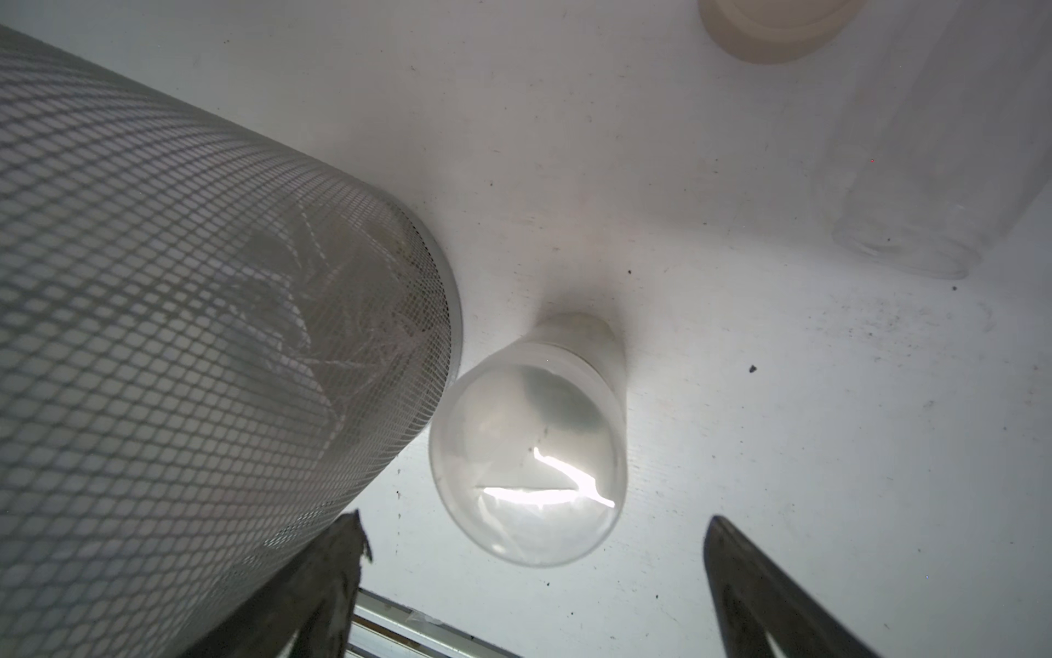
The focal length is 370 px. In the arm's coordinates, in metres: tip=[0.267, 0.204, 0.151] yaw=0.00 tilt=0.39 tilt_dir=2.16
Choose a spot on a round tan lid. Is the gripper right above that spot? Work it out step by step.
Round tan lid: at (765, 30)
Where the gripper would land: (545, 496)
Gap right in the image ≈ 0.085 m
Gap up in the image ≈ 0.173 m
Image right, in the arm's axes = (cos(yaw), sin(yaw)) = (cos(0.00), sin(0.00)) = (1.000, 0.000)
Image up, in the arm's axes = (-sin(yaw), cos(yaw)) = (0.000, 1.000)
Move = gap right × image right + gap up × image up = 0.085 × (1.000, 0.000) + 0.173 × (0.000, 1.000) = (0.085, 0.173) m
Target = tip + move = (0.267, 0.204) + (0.085, 0.173) = (0.352, 0.377) m
Length of the move = √(0.085² + 0.173²) = 0.193 m
Lined up (within 0.02 m)? 0.193 ≥ 0.02, so no
